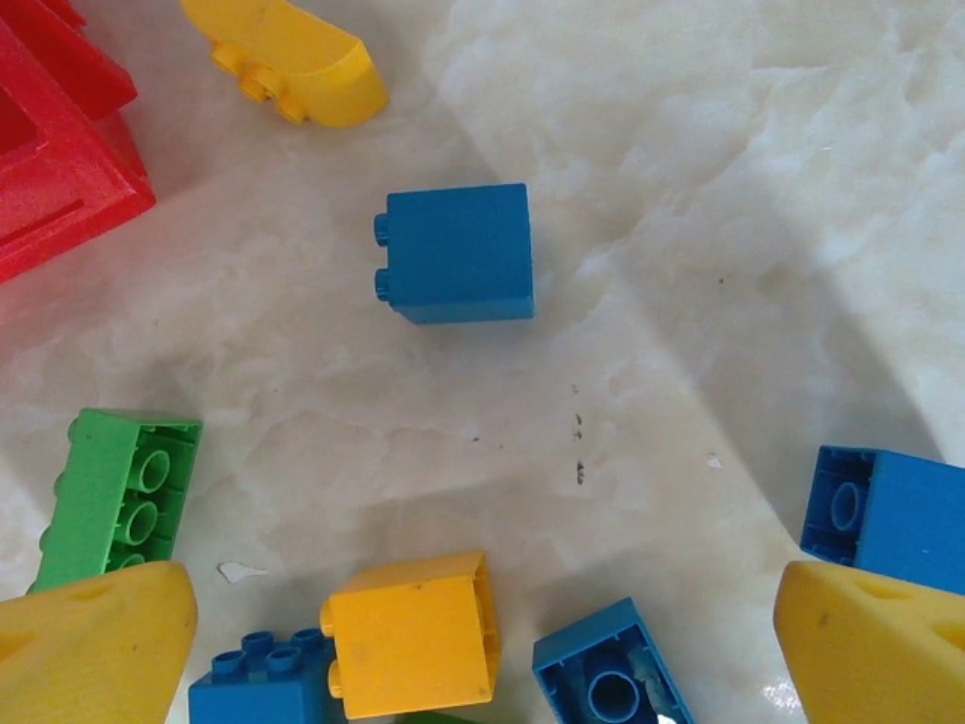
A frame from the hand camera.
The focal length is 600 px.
To reach the studs-up blue brick at pixel (257, 679), which way would the yellow-orange square brick at pixel (410, 631) need to slide across the image, right or left?
left
Checking alignment: is the blue cube brick at pixel (456, 254) within 0.6 inches of the gripper's pointing line?
no
For the green brick at pixel (113, 498), the stationary target, which direction must the yellow-orange square brick at pixel (410, 631) be moved horizontally in the image?
left
the move from the blue cube brick at pixel (456, 254) to the curved yellow brick at pixel (294, 61) in camera left/right, up/down, forward/back? (in inches) A rough figure will do. Use signs: + is right and up and forward.
(-2, 2, 0)
